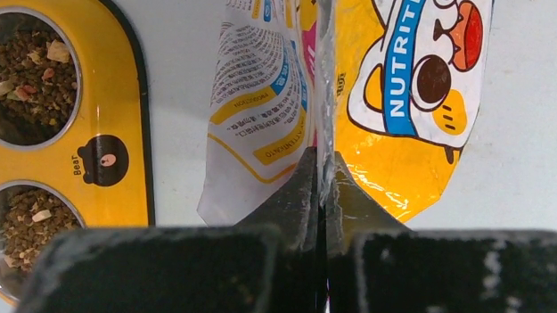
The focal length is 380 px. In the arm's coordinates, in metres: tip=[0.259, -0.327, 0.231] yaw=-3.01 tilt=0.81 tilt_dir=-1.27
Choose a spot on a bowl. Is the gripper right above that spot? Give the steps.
Bowl: at (20, 135)
Where the gripper would land: (365, 110)
Gap right in the picture: about -0.349 m
Gap up in the picture: about -0.027 m
Picture right, in the arm's axes = (cos(yaw), sin(yaw)) = (cos(-3.01), sin(-3.01)) = (-0.991, -0.131)
Picture up, in the arm's axes = (-sin(yaw), cos(yaw)) = (0.131, -0.991)
Move = gap right * picture right + gap up * picture up = -0.349 * (-0.991, -0.131) + (-0.027) * (0.131, -0.991) = (0.342, 0.072) m
Target = tip + move = (0.259, -0.327) + (0.342, 0.072) = (0.601, -0.255) m
Distance to move = sqrt(0.342^2 + 0.072^2) = 0.349 m
Lined up (within 0.02 m)? 0.349 >= 0.02, so no
